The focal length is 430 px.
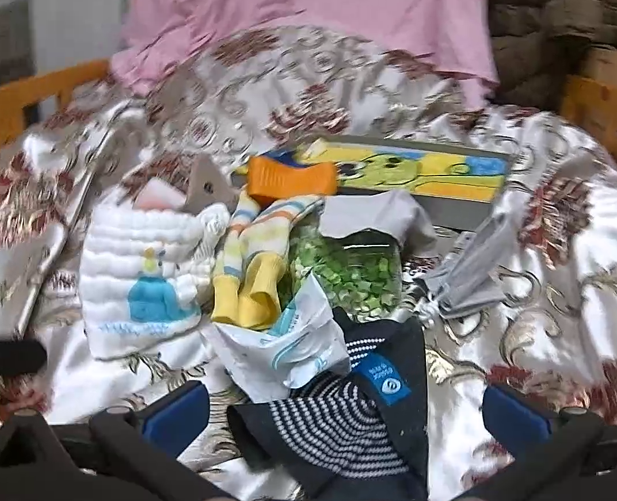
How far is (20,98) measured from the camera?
697 millimetres

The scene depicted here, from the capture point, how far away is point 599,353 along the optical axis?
24.1cm

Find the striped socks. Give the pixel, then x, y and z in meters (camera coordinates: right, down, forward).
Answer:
(255, 256), at (-0.041, 0.005, 0.332)

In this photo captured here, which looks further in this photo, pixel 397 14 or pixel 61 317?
pixel 397 14

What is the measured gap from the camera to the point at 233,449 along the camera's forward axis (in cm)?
22.6

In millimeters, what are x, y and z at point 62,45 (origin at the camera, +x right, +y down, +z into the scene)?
(-981, -819, 1338)

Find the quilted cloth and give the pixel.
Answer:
(140, 274)

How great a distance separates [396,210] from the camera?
0.35 m

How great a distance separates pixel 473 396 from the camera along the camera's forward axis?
261mm

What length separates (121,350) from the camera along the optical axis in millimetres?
304

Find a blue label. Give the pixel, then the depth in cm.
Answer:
[384, 379], 25.0 cm

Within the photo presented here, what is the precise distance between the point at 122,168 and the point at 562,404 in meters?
0.66

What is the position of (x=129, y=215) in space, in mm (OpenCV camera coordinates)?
(-137, -28, 306)

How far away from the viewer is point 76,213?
48.6cm

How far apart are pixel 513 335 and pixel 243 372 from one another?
8.49 inches

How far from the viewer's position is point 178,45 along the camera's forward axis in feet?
3.60

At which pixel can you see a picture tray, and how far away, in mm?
(399,170), 646 mm

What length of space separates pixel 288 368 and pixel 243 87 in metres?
0.70

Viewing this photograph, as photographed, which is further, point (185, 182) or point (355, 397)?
point (185, 182)

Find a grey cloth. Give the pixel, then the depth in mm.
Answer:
[382,216], 355 mm

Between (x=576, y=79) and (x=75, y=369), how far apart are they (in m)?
0.90

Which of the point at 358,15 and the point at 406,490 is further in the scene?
the point at 358,15
